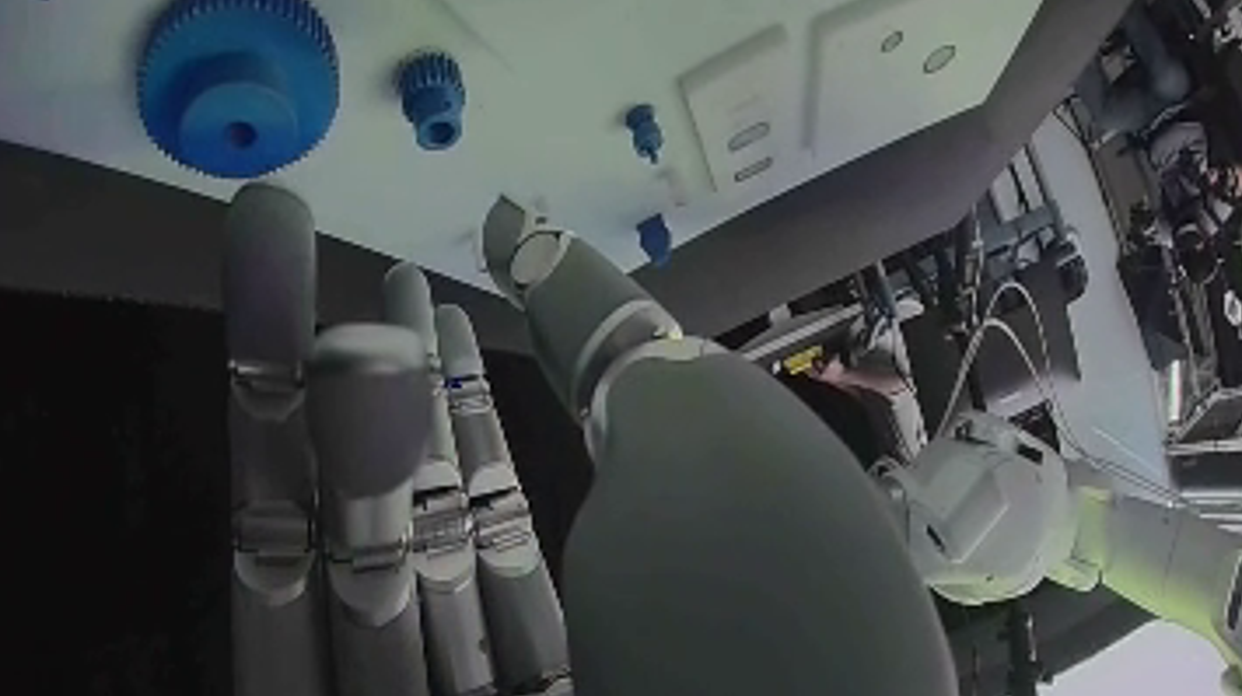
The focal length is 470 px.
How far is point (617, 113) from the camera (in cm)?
19.4
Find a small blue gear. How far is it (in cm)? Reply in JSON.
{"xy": [435, 99], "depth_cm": 13.4}
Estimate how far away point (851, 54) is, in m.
0.18
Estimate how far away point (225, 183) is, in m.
0.14
